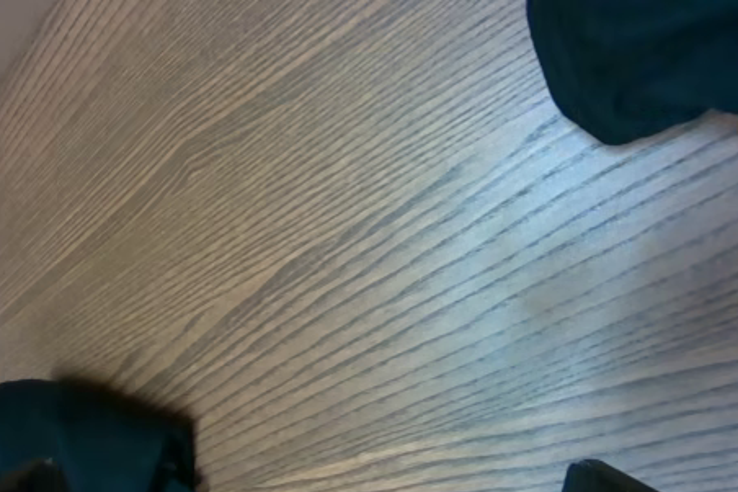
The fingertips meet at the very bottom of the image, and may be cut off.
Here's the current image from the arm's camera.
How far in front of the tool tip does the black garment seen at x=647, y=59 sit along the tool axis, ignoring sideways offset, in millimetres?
137 mm.
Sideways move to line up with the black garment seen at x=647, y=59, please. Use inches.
Right: 4.7 in.
